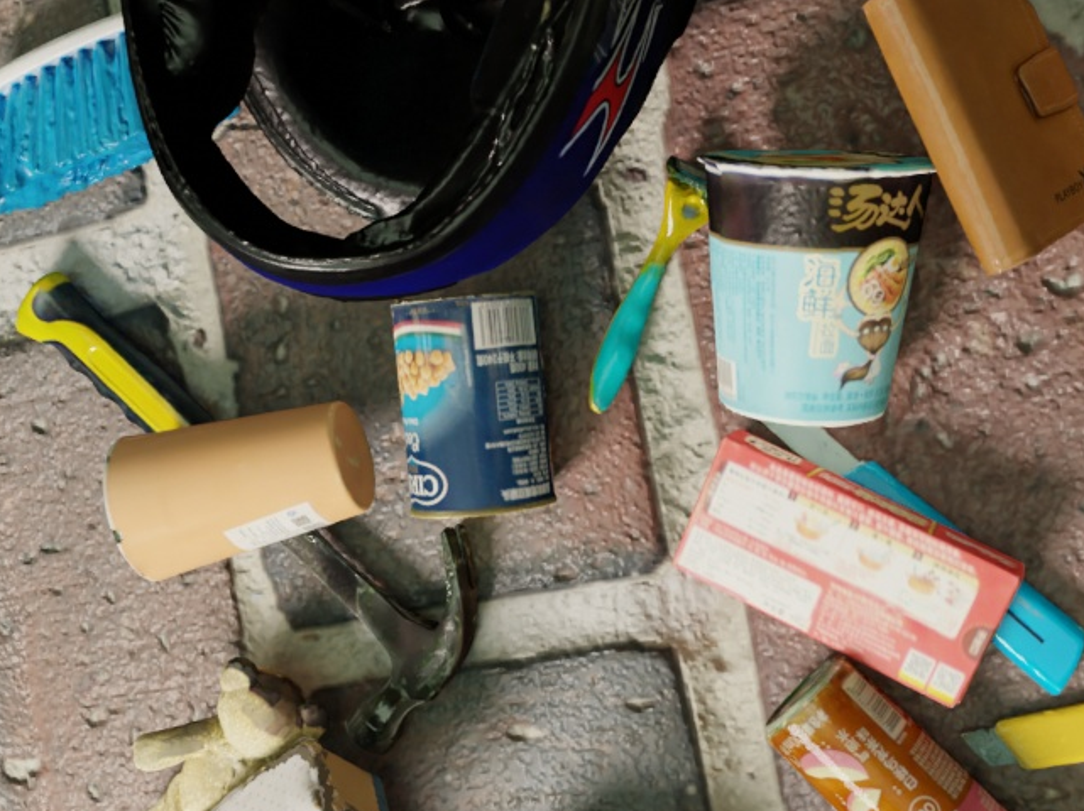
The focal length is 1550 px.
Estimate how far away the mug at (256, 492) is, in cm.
79.8
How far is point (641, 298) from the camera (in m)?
0.766
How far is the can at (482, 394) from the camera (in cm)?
78.8
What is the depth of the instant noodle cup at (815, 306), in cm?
72.4
